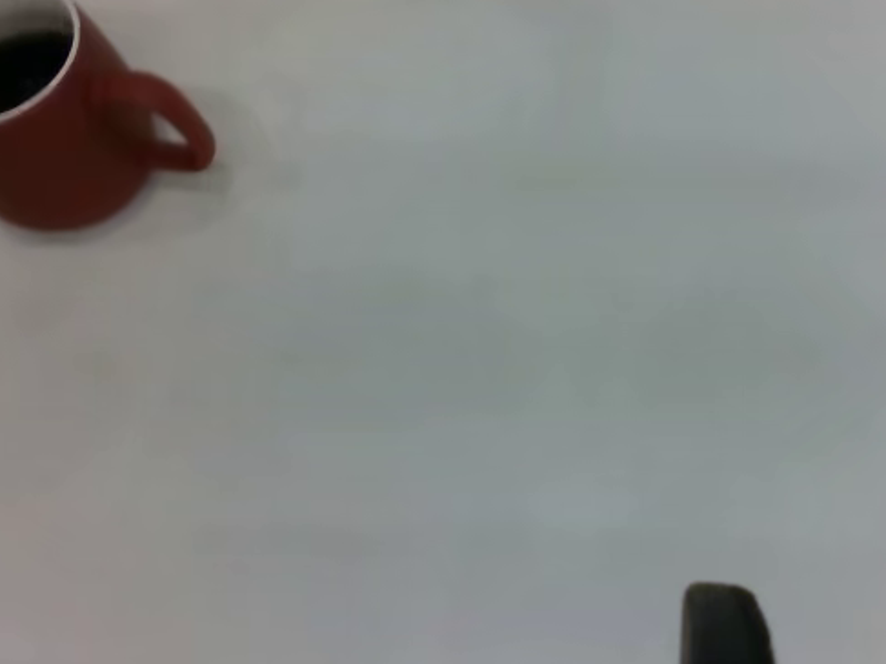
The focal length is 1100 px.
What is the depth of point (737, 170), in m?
0.542
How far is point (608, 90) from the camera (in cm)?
56.1
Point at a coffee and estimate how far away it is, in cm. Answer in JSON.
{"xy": [17, 66], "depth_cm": 52.1}
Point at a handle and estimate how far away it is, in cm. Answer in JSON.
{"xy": [146, 91], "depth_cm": 48.5}
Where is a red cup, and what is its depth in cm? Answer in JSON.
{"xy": [60, 160], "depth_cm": 48.0}
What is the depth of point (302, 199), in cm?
54.1
